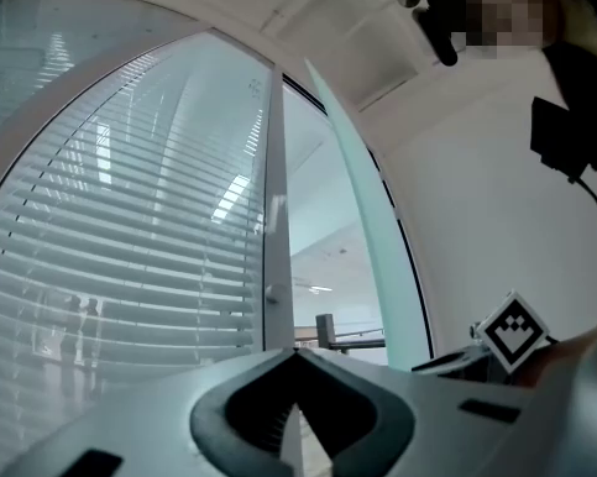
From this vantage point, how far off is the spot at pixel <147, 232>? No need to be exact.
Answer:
Its depth is about 20 cm.
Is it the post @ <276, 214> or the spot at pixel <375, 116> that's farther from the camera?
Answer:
Looks like the spot at pixel <375, 116>.
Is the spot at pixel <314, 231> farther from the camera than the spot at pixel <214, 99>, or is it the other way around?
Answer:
Farther: the spot at pixel <314, 231>
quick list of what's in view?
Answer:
A glass panel with blinds, an open glass door, a white wall, a ceiling, a black-and-white marker cube and the dark gripper jaws.
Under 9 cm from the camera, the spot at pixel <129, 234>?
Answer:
no
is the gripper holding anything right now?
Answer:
No, nothing visible in the jaws
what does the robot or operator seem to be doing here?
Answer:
It looks like they're opening or going through a glass door.
